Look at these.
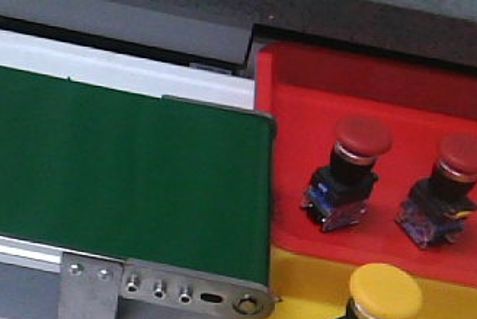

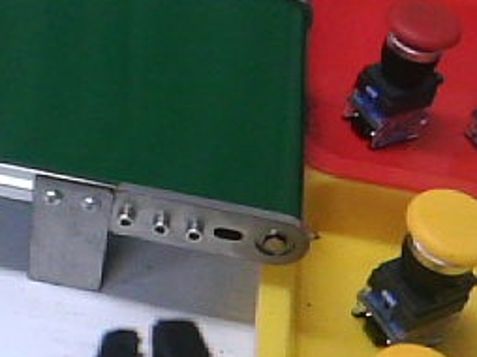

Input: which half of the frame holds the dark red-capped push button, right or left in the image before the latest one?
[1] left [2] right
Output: [2] right
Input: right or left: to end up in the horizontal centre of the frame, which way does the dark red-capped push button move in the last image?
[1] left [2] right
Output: [1] left
